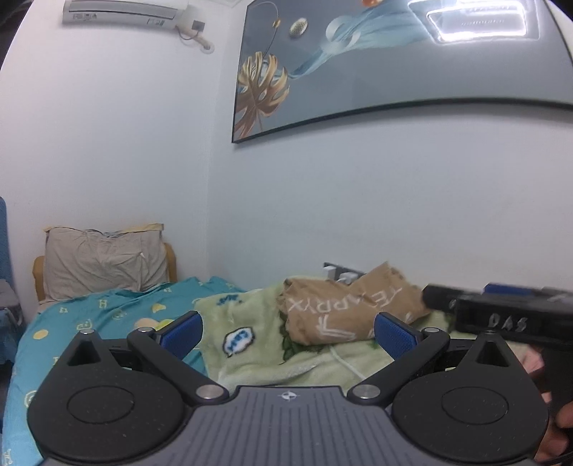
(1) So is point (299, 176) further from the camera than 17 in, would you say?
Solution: Yes.
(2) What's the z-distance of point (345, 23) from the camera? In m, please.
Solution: Around 0.693 m.
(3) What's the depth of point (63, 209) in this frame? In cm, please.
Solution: Around 104.0 cm.
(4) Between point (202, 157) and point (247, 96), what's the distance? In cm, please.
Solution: Around 50.7 cm.
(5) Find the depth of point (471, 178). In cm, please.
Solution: Around 51.3 cm.
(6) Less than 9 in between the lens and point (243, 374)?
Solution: No.
